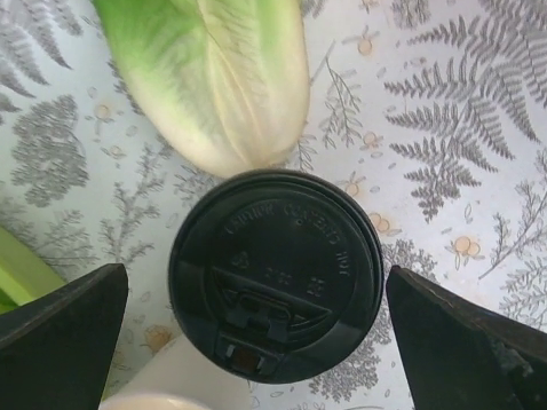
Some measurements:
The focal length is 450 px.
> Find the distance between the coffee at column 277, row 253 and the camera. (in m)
The depth is 0.176 m.
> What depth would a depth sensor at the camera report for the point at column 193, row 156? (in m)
Close to 0.223 m.
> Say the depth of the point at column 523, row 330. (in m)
Close to 0.093 m.
